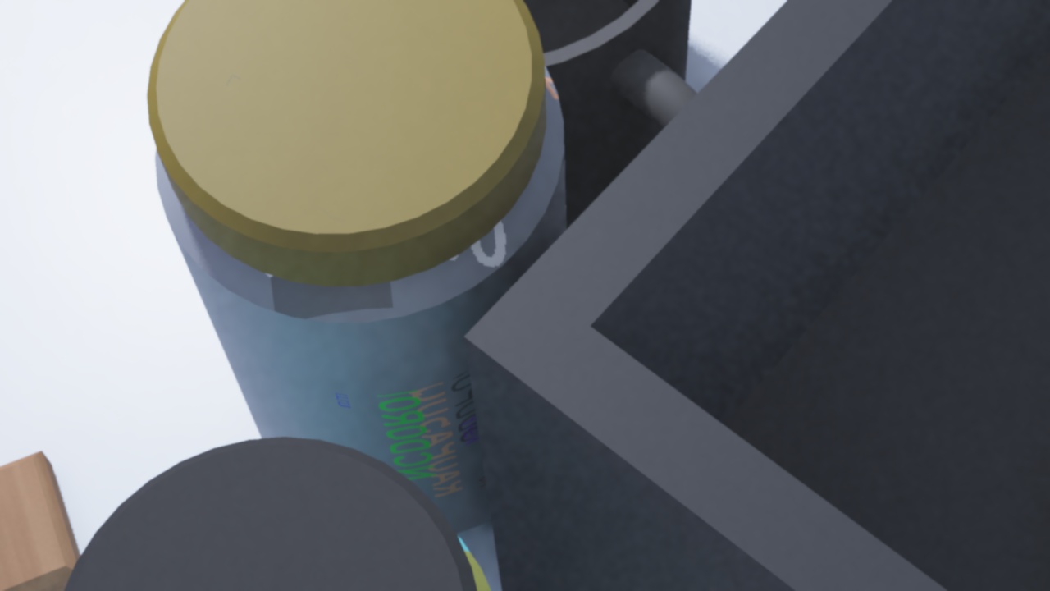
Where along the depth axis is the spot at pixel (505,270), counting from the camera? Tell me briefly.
280 millimeters.
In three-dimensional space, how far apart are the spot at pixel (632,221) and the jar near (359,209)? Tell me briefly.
About 42 millimeters, straight-line.
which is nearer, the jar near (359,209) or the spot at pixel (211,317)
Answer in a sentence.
The closer one is the jar near (359,209).
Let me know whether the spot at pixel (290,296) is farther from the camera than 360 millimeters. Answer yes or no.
No
